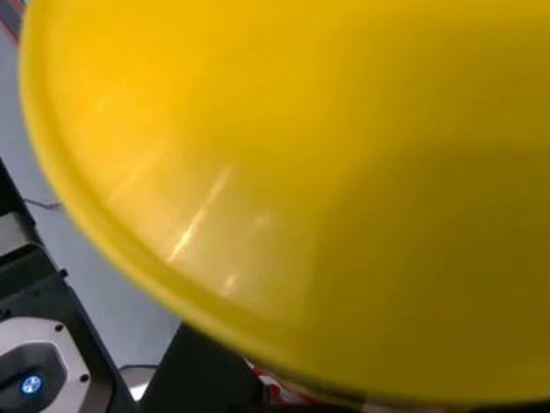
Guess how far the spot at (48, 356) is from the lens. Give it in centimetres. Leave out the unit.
44.0

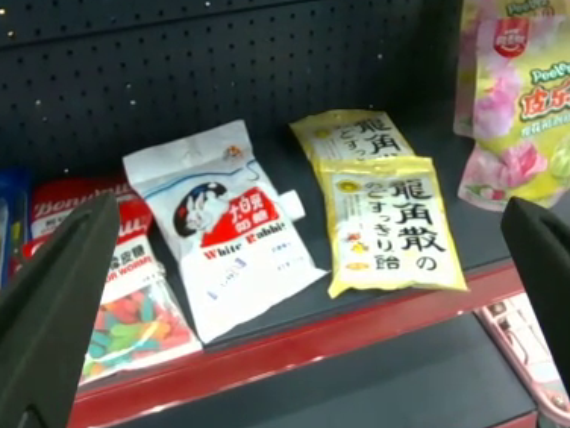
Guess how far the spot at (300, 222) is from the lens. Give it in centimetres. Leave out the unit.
54.3

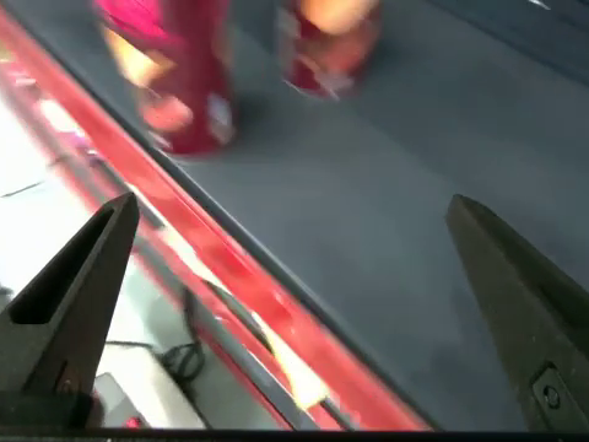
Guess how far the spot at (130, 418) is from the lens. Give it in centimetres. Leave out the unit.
87.9

